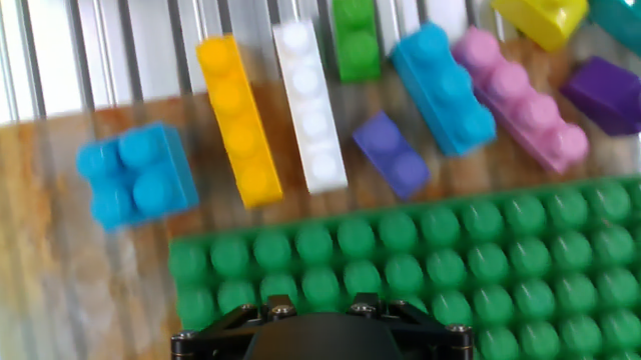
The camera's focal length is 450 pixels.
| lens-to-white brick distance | 33 centimetres |
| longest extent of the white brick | 13 centimetres |
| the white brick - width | 3 centimetres |
